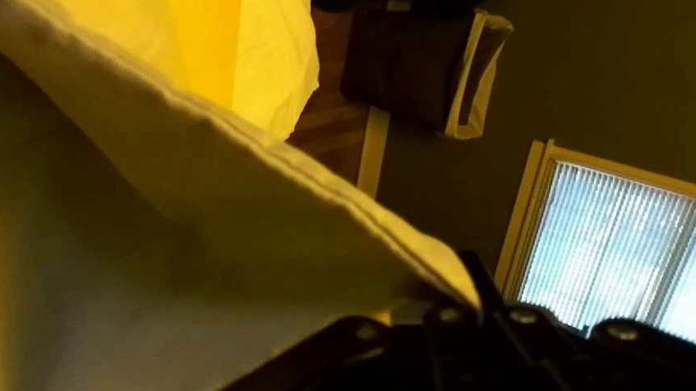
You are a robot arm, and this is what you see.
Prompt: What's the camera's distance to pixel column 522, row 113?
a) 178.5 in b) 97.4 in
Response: b

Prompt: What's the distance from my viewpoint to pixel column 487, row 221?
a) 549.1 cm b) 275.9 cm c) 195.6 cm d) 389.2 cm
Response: b

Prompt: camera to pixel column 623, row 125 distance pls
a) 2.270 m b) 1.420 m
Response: a

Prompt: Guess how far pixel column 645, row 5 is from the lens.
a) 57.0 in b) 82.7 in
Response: b

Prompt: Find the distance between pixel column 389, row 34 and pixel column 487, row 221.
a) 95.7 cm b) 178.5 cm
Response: a

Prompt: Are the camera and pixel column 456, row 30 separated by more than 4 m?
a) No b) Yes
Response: a

